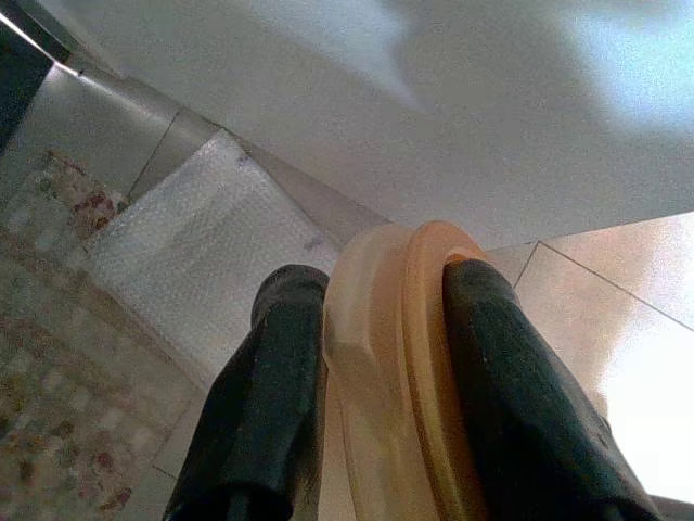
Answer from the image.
[request] Where along the depth axis is the orange lidded tub near (397, 368), counting from the camera in inches?
[reply] 2.6 inches
[request] How much distance lies between the surface at (422, 447) and the orange lidded tub near (397, 368), point to point in inches?
[reply] 0.5 inches
[request] Which is farther out, the surface at (308, 242) or the surface at (397, 51)?
[reply] the surface at (308, 242)
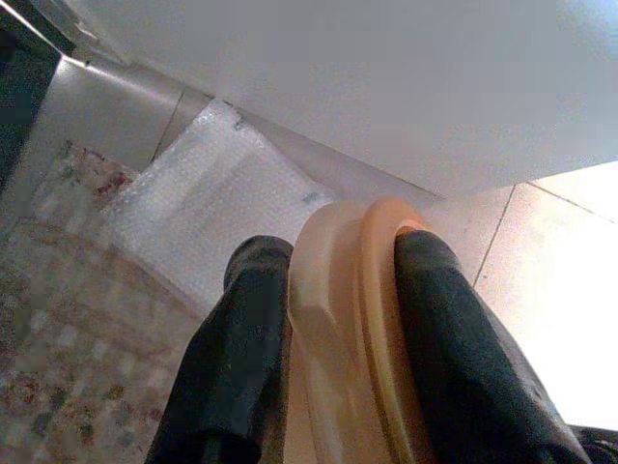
[request] Where along the depth axis is the orange lid near (352, 330), counting from the camera in inches?
[reply] 2.7 inches
[request] How much distance lies between the orange lid near (352, 330) and the surface at (431, 86), point to point in inches?
[reply] 11.9 inches
[request] Which is farther out, the surface at (457, 139) or the surface at (470, 38)?
[reply] the surface at (457, 139)
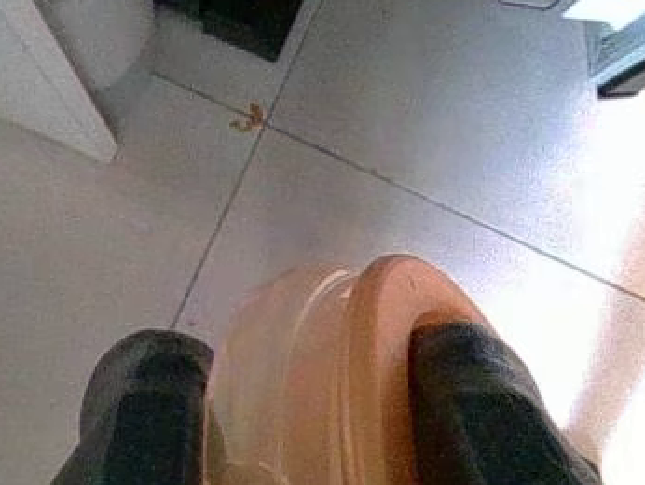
[request] Where along the depth axis is the surface at (54, 271), counting from the camera in inches?
[reply] 26.1 inches
[request] How much distance lies between the surface at (569, 71) and the surface at (146, 71), point to point in inches?
[reply] 15.3 inches
[request] Which is farther out, the surface at (455, 200) or the surface at (360, 316)?
[reply] the surface at (455, 200)
